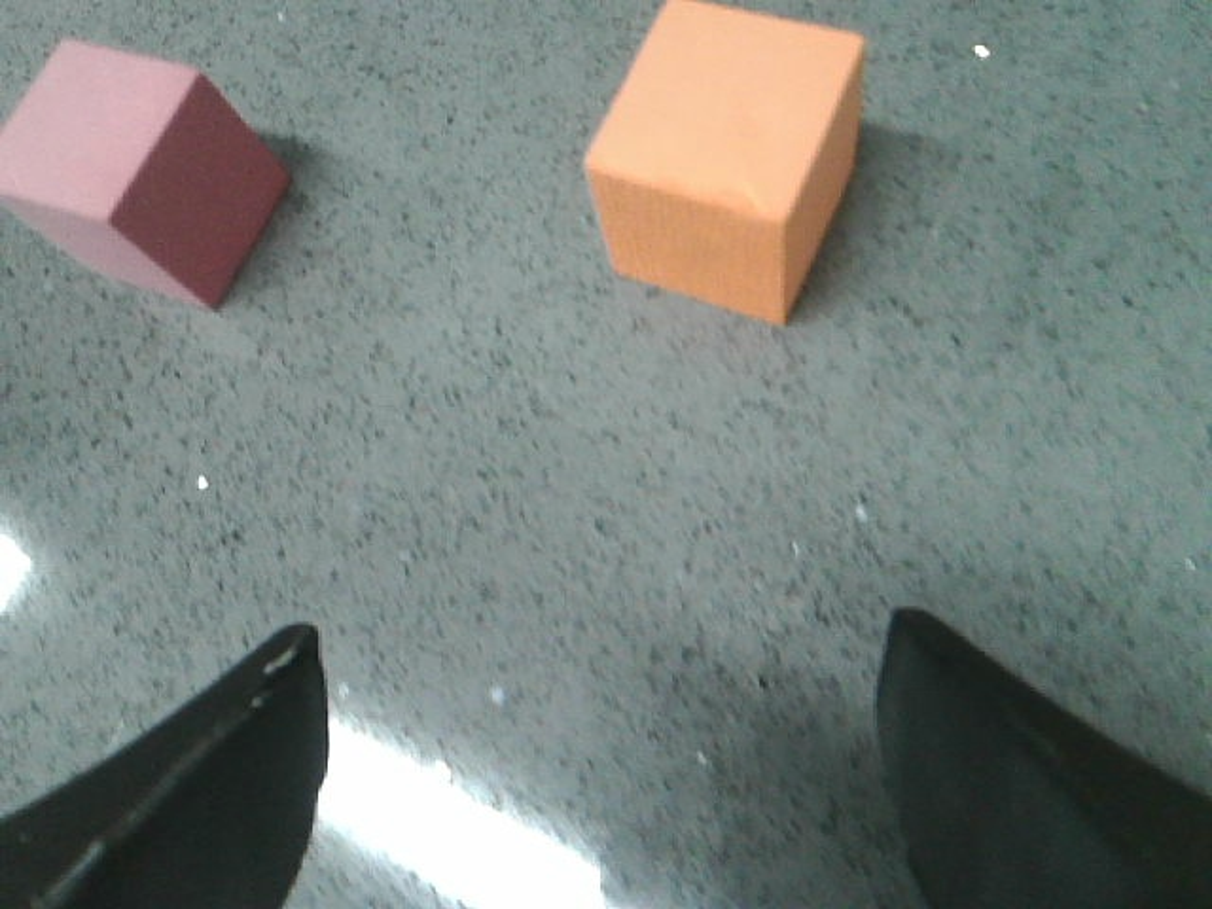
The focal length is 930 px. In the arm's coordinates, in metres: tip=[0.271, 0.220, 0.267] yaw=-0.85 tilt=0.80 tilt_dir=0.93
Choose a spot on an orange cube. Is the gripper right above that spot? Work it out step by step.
Orange cube: at (722, 152)
Spot straight below the gripper: (744, 771)
Gap right in the picture ≈ 0.013 m, after correcting for the viewing angle (in raw pixels, the point is left of the landing spot)
Gap up in the picture ≈ 0.151 m
Picture right, in the arm's axes = (cos(yaw), sin(yaw)) = (cos(-0.85), sin(-0.85)) = (0.660, -0.751)
Picture up, in the arm's axes = (-sin(yaw), cos(yaw)) = (0.751, 0.660)
Move = gap right × picture right + gap up × picture up = 0.013 × (0.660, -0.751) + 0.151 × (0.751, 0.660) = (0.122, 0.090) m
New position = tip + move = (0.271, 0.220) + (0.122, 0.090) = (0.393, 0.310) m
Distance to move = √(0.122² + 0.090²) = 0.152 m
Lined up (within 0.02 m)? 0.152 ≥ 0.02, so no
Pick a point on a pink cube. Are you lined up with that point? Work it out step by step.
Pink cube: at (133, 165)
Spot straight below the gripper: (744, 771)
Gap right in the picture ≈ -0.164 m
Gap up in the picture ≈ 0.174 m
Picture right, in the arm's axes = (cos(yaw), sin(yaw)) = (cos(-0.85), sin(-0.85)) = (0.660, -0.751)
Picture up, in the arm's axes = (-sin(yaw), cos(yaw)) = (0.751, 0.660)
Move = gap right × picture right + gap up × picture up = -0.164 × (0.660, -0.751) + 0.174 × (0.751, 0.660) = (0.022, 0.238) m
New position = tip + move = (0.271, 0.220) + (0.022, 0.238) = (0.293, 0.458) m
Distance to move = √(0.022² + 0.238²) = 0.239 m
Lined up (within 0.02 m)? 0.239 ≥ 0.02, so no
